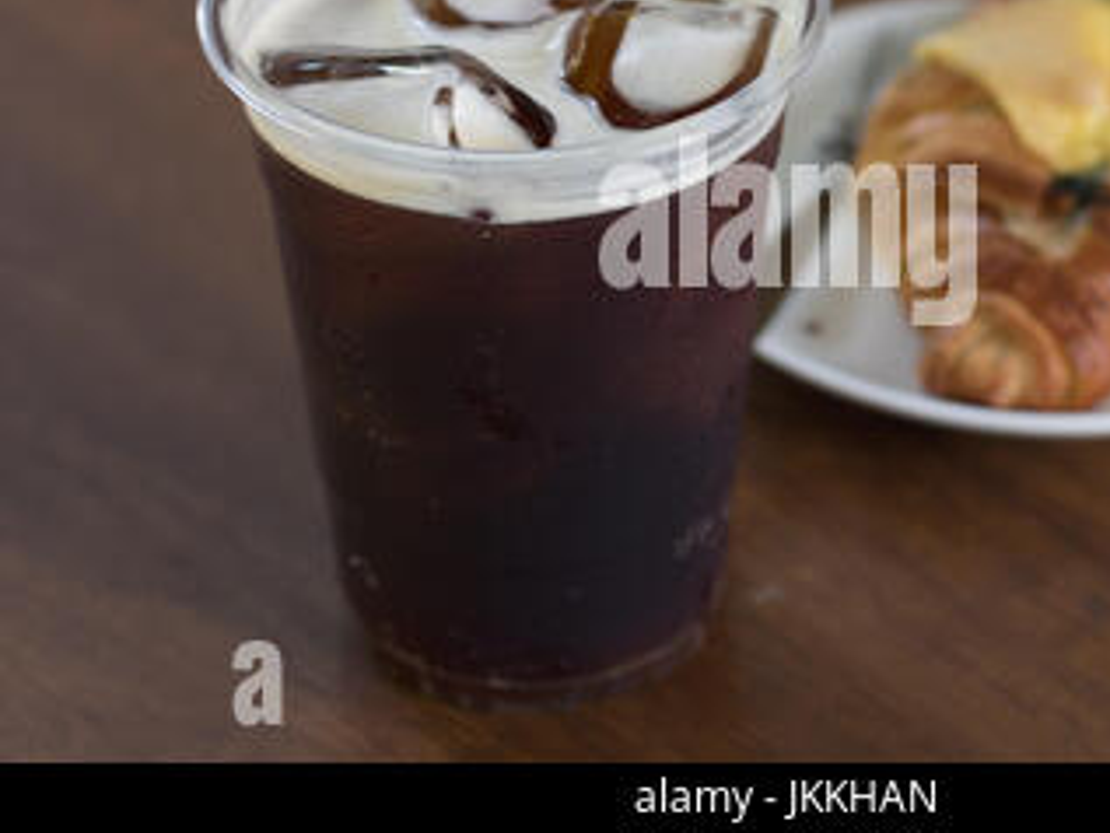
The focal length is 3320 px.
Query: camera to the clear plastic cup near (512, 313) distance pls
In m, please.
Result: 0.506
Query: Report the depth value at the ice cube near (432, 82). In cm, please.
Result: 50.4
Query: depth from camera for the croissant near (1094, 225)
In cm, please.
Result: 64.5
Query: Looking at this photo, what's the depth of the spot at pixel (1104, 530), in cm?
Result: 60.6
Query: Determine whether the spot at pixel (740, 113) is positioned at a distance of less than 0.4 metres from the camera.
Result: no
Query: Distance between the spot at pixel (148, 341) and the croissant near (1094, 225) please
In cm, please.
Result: 18.2
